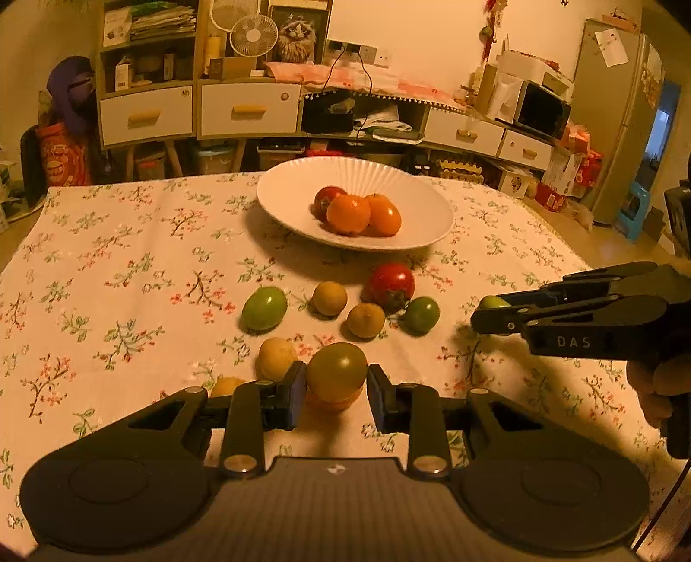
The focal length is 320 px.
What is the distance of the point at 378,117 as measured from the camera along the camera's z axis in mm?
1194

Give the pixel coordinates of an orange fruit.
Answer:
[336, 406]

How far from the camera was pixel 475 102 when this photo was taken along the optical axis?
4.174 feet

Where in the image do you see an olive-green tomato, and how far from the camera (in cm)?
(337, 371), 14.5 cm

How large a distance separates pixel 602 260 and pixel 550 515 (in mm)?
1942

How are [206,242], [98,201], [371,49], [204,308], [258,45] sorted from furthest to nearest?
[371,49] > [258,45] > [98,201] > [206,242] > [204,308]

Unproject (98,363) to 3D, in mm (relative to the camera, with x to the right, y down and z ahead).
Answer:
(-168, 48, 179)

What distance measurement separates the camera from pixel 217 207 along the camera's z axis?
1.141 ft

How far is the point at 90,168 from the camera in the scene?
1001 mm

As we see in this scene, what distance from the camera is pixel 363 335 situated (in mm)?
231

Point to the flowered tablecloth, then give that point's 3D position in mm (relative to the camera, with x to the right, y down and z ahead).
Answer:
[130,268], at (-190, -25, 254)

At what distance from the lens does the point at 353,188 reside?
0.391 meters

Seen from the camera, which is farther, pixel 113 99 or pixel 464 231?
pixel 113 99

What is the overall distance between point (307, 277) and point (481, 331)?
0.496ft

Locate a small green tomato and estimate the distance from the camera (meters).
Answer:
[421,316], 0.236 meters

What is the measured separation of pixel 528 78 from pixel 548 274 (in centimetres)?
146.2

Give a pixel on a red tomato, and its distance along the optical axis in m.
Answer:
(391, 285), 0.247 m

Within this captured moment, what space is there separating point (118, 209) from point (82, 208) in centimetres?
6.5

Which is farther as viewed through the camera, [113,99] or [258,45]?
[258,45]

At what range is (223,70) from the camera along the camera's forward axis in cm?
86.6

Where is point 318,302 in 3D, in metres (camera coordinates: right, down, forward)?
(-0.013, 0.005, 0.243)

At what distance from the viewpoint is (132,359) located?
18.9 cm
